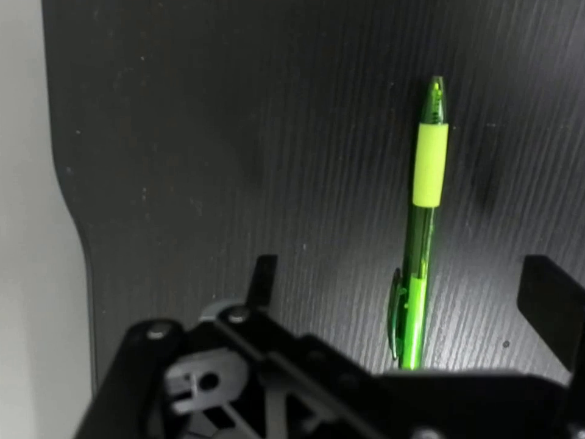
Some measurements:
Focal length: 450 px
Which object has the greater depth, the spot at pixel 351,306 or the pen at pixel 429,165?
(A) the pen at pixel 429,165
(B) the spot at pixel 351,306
(B) the spot at pixel 351,306

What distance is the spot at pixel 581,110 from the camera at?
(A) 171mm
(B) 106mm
(A) 171mm

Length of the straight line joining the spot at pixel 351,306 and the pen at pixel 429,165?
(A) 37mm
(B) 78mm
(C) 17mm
(B) 78mm

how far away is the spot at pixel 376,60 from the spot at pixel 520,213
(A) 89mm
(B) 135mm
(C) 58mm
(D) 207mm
(A) 89mm

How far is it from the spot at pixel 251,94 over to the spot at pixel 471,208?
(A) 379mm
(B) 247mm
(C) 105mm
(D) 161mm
(C) 105mm

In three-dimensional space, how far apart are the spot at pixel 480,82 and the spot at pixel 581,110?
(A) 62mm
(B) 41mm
(B) 41mm

